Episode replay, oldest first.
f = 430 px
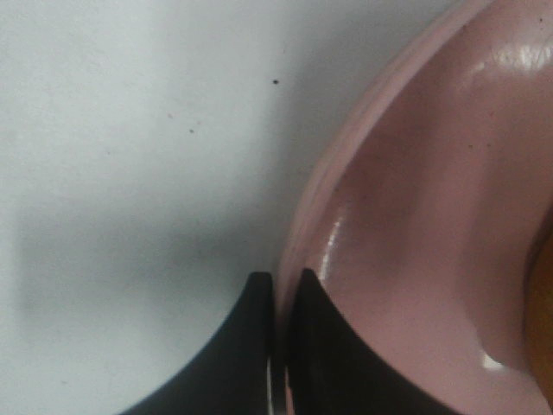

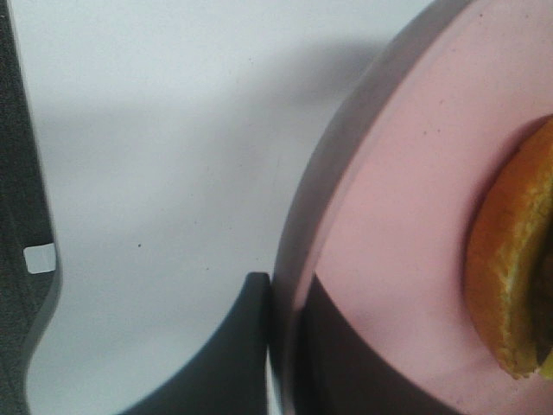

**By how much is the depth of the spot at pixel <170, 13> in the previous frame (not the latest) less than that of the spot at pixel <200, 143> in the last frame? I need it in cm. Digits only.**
10.5

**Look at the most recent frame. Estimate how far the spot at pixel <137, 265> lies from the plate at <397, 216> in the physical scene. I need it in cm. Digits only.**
14.4

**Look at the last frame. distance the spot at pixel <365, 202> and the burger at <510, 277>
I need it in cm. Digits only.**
5.3

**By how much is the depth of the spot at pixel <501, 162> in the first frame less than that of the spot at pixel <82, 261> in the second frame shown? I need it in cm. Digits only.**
8.1

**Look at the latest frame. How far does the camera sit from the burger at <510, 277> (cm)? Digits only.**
12.5

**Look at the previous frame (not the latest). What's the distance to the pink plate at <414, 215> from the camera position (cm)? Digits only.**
11.9

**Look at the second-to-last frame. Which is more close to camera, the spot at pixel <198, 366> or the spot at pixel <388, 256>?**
spot at pixel <198, 366>

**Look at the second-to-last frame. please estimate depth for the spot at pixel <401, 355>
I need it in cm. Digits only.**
13.0

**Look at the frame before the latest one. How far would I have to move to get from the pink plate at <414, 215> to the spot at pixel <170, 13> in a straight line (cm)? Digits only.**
8.2

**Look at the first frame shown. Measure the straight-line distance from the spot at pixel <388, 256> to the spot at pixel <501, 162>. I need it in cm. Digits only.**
4.0

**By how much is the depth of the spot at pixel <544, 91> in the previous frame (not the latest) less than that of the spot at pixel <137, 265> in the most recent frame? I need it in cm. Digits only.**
9.8

